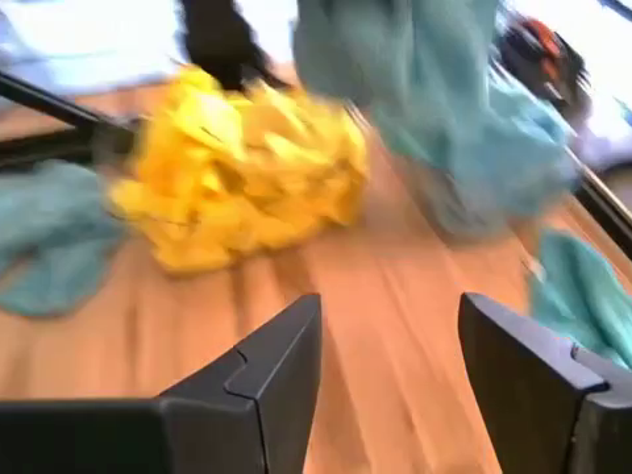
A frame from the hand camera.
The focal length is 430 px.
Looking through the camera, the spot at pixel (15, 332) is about 0.442 meters away.
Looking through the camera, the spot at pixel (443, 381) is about 0.363 meters away.
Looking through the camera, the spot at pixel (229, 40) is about 0.507 meters away.
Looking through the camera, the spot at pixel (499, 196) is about 0.387 meters away.
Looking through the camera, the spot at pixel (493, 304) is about 0.094 meters away.
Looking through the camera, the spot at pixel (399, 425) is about 0.344 meters away.
